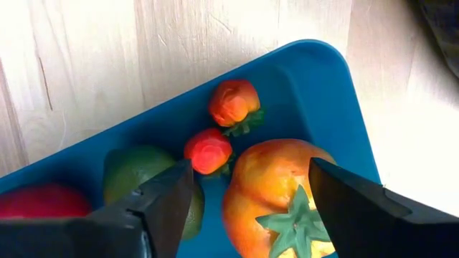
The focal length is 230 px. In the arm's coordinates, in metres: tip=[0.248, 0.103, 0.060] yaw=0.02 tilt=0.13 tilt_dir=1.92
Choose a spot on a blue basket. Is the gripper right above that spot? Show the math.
Blue basket: pixel (298, 75)
Going straight down, the gripper lands at: (248, 149)
Gap right in the picture ≈ 0.035 m
Gap up in the picture ≈ 0.042 m
Picture right, in the arm's axes = (cos(yaw), sin(yaw)) = (cos(0.02), sin(0.02)) = (1.000, 0.020)
Picture up, in the arm's axes = (-sin(yaw), cos(yaw)) = (-0.020, 1.000)
Move = gap right × picture right + gap up × picture up = 0.035 × (1.000, 0.020) + 0.042 × (-0.020, 1.000) = (0.034, 0.043) m
New position = tip + move = (0.248, 0.103) + (0.034, 0.043) = (0.282, 0.146) m
Distance to move = √(0.034² + 0.043²) = 0.055 m
Lined up (within 0.02 m)? 0.055 ≥ 0.02, so no
